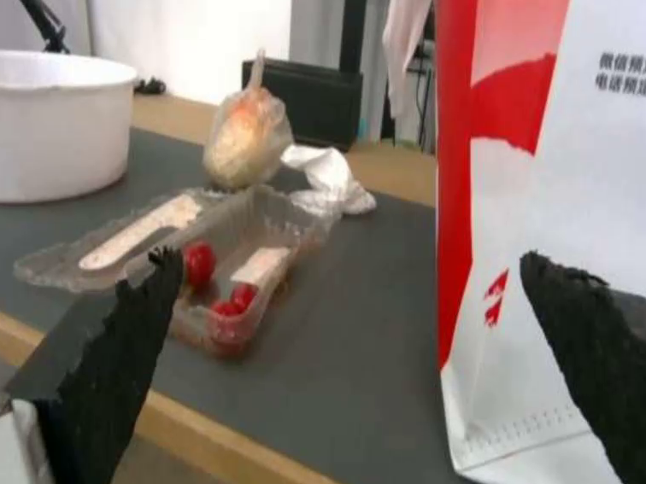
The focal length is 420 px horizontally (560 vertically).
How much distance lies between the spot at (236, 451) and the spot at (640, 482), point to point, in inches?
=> 7.2 in
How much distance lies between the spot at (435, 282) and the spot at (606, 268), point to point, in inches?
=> 8.5 in
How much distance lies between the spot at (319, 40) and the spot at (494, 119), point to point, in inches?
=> 35.2 in
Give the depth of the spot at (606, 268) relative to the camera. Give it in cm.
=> 17.6 cm
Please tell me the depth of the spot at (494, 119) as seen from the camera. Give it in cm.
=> 20.0 cm
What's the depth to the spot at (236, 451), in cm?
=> 22.0 cm
